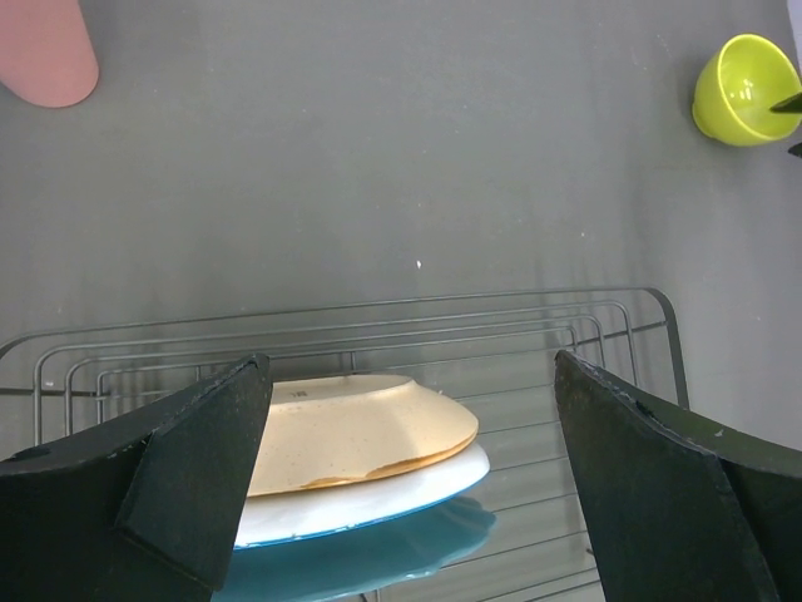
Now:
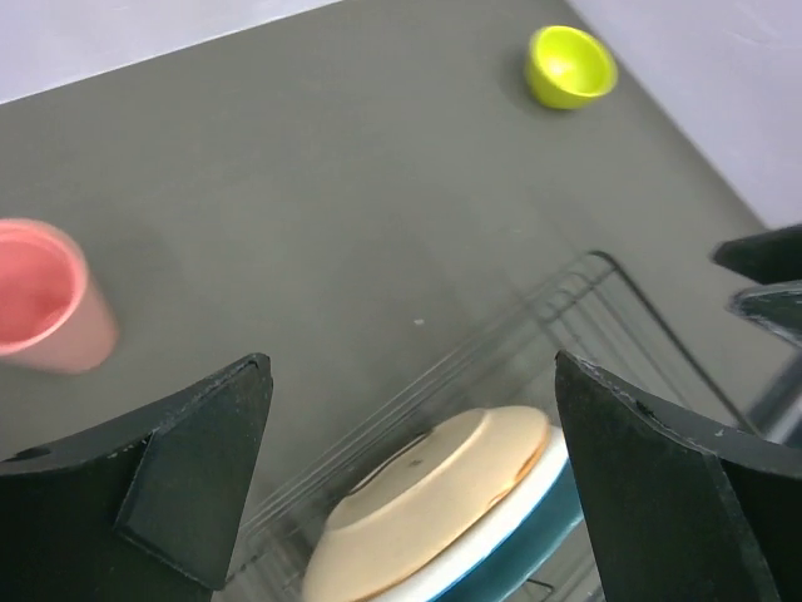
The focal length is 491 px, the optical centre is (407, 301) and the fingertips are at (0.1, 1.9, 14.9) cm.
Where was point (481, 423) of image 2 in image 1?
[394, 388]
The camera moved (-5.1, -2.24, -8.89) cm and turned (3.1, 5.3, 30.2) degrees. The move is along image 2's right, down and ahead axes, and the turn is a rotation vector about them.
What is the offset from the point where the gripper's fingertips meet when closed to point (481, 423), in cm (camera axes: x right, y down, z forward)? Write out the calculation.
In image 1: (394, 388)
Lens distortion: small
Corrected for the turn = (394, 388) rotated by (-3.1, -5.3, -30.2) degrees = (403, 421)
Disparity in x = 403 - 481 = -78 px
Pixels from centre = 403 - 407 = -4 px
Depth = (focal length · move right - pixels from centre · move ahead) / disparity = (491 · (-5.1) - (-4) · (-8.89)) / (-78) = (-2504.1 - 35.56) / (-78) = -2539.66 / (-78) = 32.6 cm
Right of the camera = (x - centre x) · depth / focal length = (481 - 407) · 32.6 / 491 = 4.9 cm
Down from the camera = (y - centre y) · depth / focal length = (423 - 301) · 32.6 / 491 = 8.1 cm
Offset = (right, down, depth) - fingertips = (4.9, 8.1, 32.6) - (0.1, 1.9, 14.9) = (4.8, 6.2, 17.7) cm
Between the fingers? no
